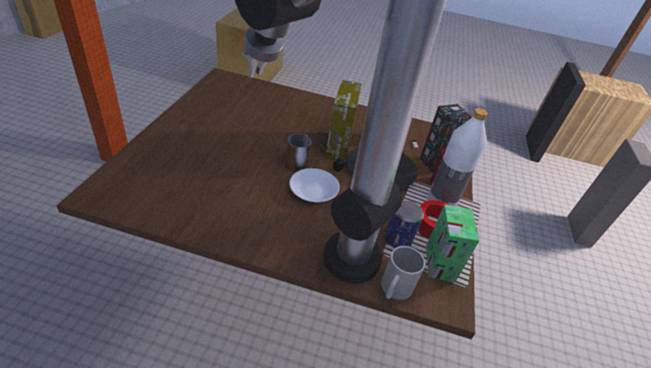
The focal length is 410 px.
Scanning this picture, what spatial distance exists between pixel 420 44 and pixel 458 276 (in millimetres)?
589

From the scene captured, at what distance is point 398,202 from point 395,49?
353 mm

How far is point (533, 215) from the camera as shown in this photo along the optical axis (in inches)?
89.81

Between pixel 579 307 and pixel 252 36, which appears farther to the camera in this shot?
pixel 579 307

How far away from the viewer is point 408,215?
0.977 m

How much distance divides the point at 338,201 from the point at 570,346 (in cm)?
145.7

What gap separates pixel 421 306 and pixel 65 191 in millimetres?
1821

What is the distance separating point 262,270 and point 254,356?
698 millimetres

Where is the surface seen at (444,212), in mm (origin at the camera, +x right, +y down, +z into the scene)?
(277, 67, 950)

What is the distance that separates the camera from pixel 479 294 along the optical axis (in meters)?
1.829

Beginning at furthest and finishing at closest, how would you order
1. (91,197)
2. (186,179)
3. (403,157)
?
(403,157), (186,179), (91,197)

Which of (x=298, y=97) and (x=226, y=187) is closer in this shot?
(x=226, y=187)

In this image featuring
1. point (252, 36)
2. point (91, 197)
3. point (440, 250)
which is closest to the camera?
point (252, 36)

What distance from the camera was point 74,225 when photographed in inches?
71.78

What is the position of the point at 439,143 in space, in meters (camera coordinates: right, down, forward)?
(0.347, -0.123, 1.240)

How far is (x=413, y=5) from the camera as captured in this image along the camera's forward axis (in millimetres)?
567

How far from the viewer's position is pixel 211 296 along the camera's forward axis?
64.84 inches

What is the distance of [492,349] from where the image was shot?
1634 millimetres

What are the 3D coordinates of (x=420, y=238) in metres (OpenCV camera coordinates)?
(0.251, 0.145, 1.077)

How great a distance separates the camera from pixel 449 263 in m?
0.941

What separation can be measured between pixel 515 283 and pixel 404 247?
125.5 cm

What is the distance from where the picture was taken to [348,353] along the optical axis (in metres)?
1.542
